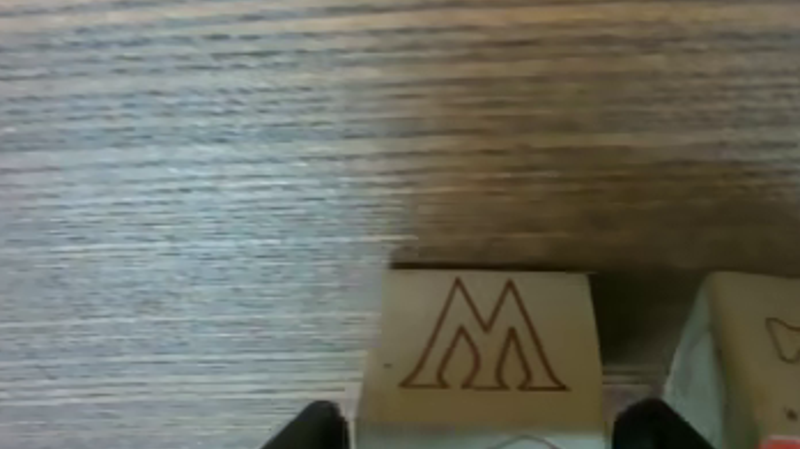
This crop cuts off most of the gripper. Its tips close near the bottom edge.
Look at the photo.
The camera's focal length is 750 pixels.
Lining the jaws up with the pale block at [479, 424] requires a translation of 1 mm to the left and 6 mm up.
